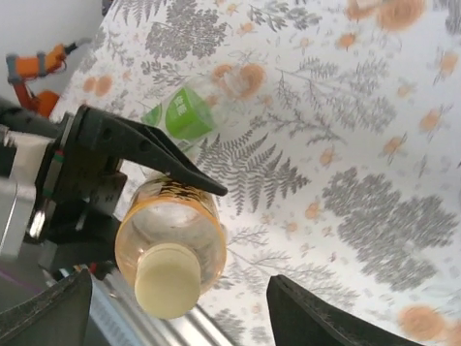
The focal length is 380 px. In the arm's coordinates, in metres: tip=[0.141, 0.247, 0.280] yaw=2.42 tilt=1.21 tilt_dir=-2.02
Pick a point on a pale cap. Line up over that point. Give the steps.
Pale cap: pixel (169, 279)
Spot straight below the gripper: (349, 310)
Offset right in the image ≈ -0.015 m
Offset up in the image ≈ 0.003 m
Image right, in the arm's axes = (cos(yaw), sin(yaw)) = (cos(2.42), sin(2.42)) = (-0.751, 0.661)
Image up, in the arm's axes = (-sin(yaw), cos(yaw)) = (-0.661, -0.751)
Move = offset right × image right + offset up × image up = -0.015 × (-0.751, 0.661) + 0.003 × (-0.661, -0.751) = (0.009, -0.012) m
Target = tip + move = (0.141, 0.247) + (0.009, -0.012) = (0.150, 0.235) m
Length of the move = √(0.009² + (-0.012)²) = 0.015 m
Lined up already (within 0.02 m)? 0.015 < 0.02, so yes
